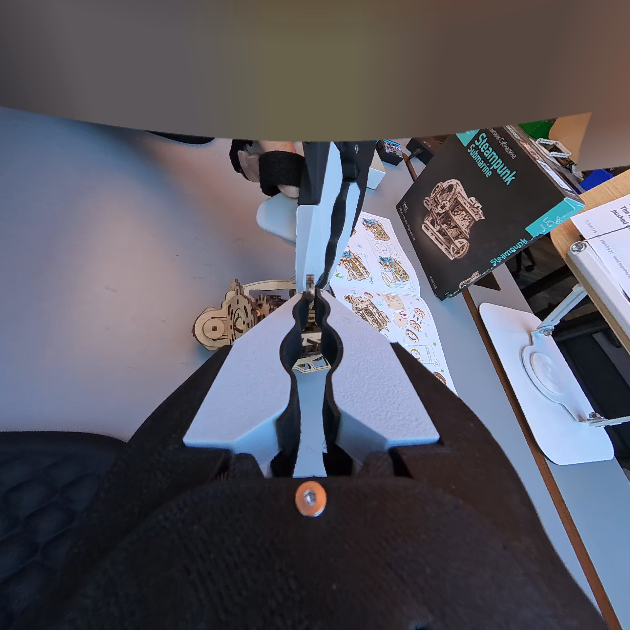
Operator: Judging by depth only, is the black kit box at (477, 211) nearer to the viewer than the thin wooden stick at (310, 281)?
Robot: no
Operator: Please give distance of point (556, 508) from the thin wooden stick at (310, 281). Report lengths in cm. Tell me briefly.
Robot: The distance of point (556, 508) from the thin wooden stick at (310, 281) is about 37.2 cm.
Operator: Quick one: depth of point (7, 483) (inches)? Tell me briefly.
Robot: The camera sees point (7, 483) at a depth of 5.1 in.
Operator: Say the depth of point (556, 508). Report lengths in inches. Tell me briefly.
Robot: The camera is separated from point (556, 508) by 11.1 in.
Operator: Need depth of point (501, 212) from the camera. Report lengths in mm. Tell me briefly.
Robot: Relative to the camera, point (501, 212) sits at a depth of 303 mm.
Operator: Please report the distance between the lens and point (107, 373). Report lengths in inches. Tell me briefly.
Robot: Measured from the camera, point (107, 373) is 7.2 in away.
